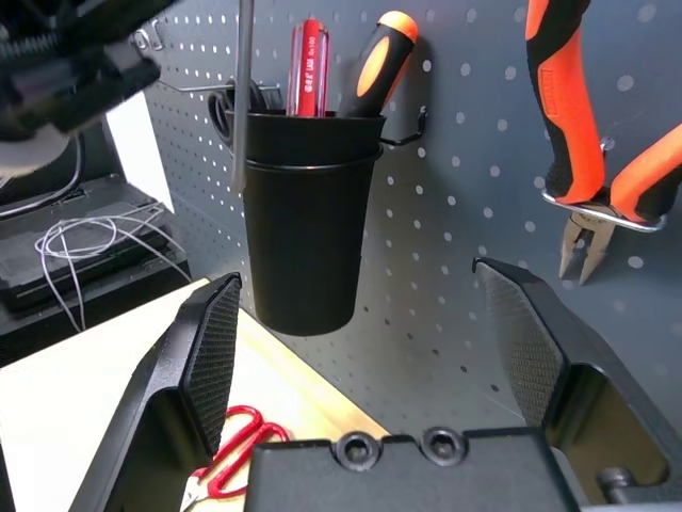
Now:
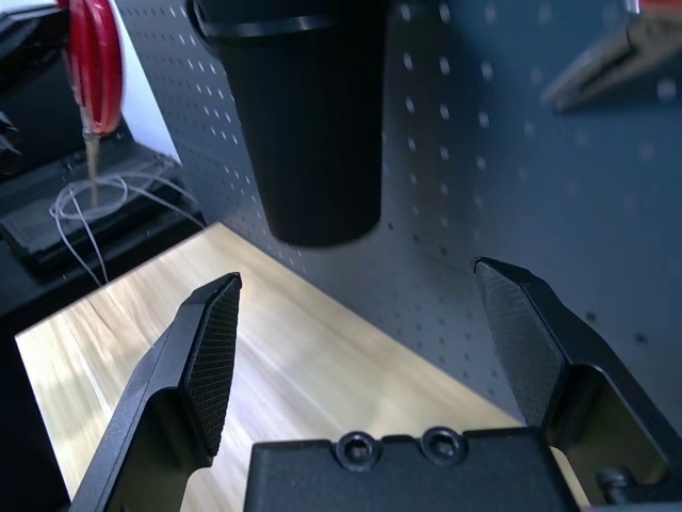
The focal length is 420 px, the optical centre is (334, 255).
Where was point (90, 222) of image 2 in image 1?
[75, 261]
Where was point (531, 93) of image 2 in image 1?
[486, 224]
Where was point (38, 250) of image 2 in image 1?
[19, 284]
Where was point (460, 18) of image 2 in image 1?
[433, 158]
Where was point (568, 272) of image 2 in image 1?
hidden
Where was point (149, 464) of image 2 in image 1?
on the gripper
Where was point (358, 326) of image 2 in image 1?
[328, 393]
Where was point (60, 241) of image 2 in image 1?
[42, 278]
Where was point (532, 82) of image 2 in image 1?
[487, 217]
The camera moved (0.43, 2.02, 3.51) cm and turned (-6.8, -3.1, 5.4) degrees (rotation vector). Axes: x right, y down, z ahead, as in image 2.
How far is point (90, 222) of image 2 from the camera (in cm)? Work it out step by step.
Match in image 1: (75, 261)
Lens distortion: small
Corrected for the turn = (75, 261) rotated by (6.8, 3.1, -5.4) degrees = (104, 234)
Shift in x = 104 − 90 = 14 px
Pixels from centre = 104 − 334 = -230 px
Depth = (focal length × move right − pixels from centre × move ahead) ÷ shift = (420 × 0.43 − (-230) × 3.51) ÷ 14 = (180.6 − (-807.3)) ÷ 14 = 987.9 ÷ 14 = 70.6 cm
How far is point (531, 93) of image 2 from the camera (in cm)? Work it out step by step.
Match in image 1: (486, 224)
Lens distortion: small
Corrected for the turn = (486, 224) rotated by (6.8, 3.1, -5.4) degrees = (509, 156)
Shift in y = 156 − 93 = 63 px
Pixels from centre = 156 − 255 = -99 px
Depth = (focal length × move down − pixels from centre × move ahead) ÷ shift = (420 × 2.02 − (-99) × 3.51) ÷ 63 = (848.4 − (-347.49)) ÷ 63 = 1195.89 ÷ 63 = 19.0 cm
